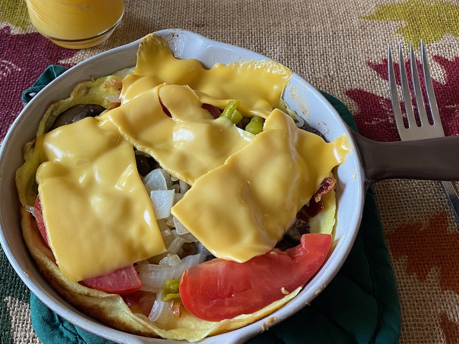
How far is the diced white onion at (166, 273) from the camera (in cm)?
28.5
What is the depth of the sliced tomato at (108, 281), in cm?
27.6
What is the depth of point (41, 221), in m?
0.294
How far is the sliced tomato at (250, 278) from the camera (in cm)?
27.3
